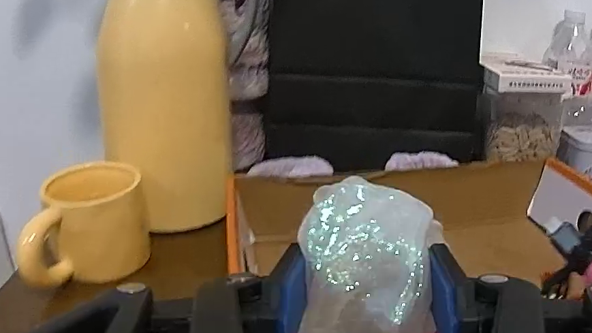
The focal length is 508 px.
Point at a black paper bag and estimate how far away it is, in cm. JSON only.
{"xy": [378, 34], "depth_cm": 59.8}
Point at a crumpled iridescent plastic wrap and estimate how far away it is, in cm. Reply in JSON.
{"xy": [368, 273], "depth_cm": 13.5}
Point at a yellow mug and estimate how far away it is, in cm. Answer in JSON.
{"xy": [88, 224], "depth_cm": 36.2}
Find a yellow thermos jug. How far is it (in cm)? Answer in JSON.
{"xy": [164, 81], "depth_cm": 43.5}
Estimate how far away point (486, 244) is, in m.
0.483
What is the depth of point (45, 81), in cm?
70.1
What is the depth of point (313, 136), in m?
0.628
